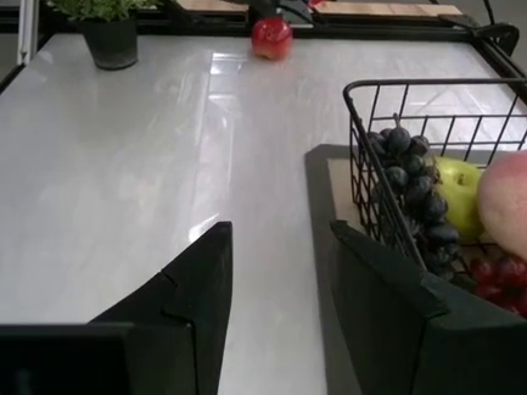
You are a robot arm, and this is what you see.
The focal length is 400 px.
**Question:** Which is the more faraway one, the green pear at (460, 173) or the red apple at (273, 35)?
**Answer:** The red apple

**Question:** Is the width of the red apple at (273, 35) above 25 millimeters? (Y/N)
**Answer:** Y

